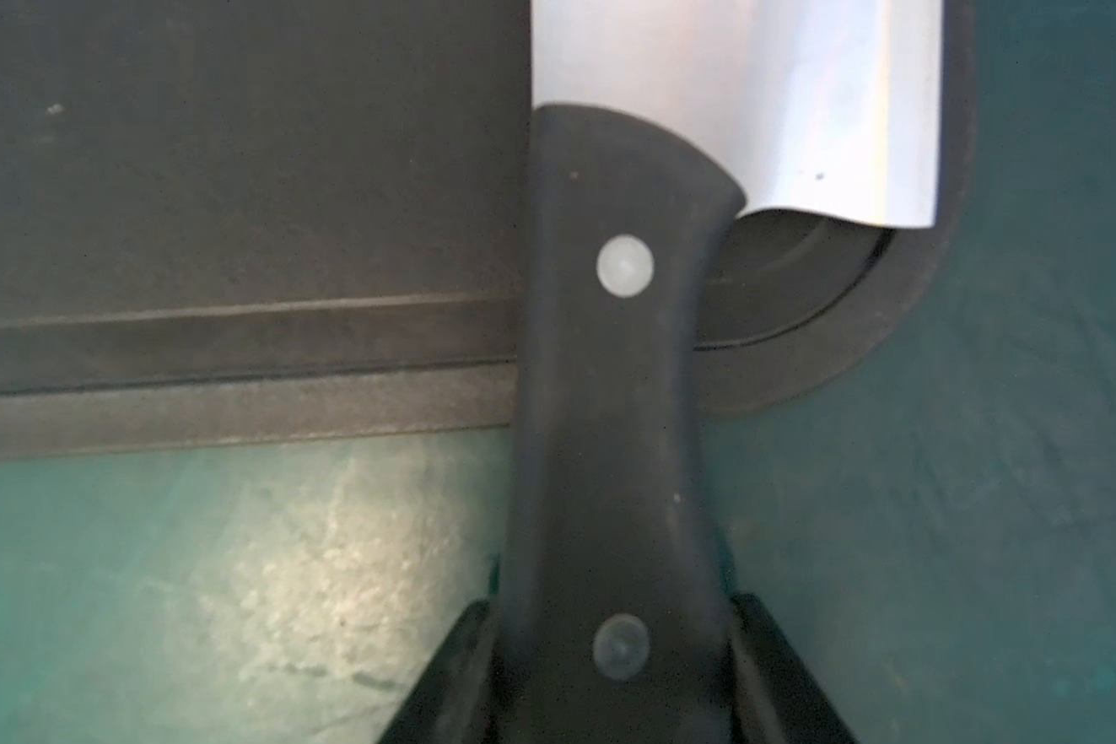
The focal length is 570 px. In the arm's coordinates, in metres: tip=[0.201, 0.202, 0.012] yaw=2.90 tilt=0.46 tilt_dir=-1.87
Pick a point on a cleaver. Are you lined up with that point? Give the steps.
Cleaver: at (735, 14)
Going straight down, the gripper lands at: (599, 651)
Gap right in the image ≈ 0.020 m
Gap up in the image ≈ 0.095 m
Image right, in the arm's axes = (cos(yaw), sin(yaw)) = (cos(2.90), sin(2.90)) = (-0.971, 0.239)
Image up, in the arm's axes = (-sin(yaw), cos(yaw)) = (-0.239, -0.971)
Move = gap right · image right + gap up · image up = 0.020 · (-0.971, 0.239) + 0.095 · (-0.239, -0.971) = (-0.042, -0.087) m
Goal = tip + move = (0.201, 0.202) + (-0.042, -0.087) = (0.159, 0.115) m
Length of the move = √((-0.042)² + (-0.087)²) = 0.097 m
Lined up (within 0.02 m)? 0.097 ≥ 0.02, so no
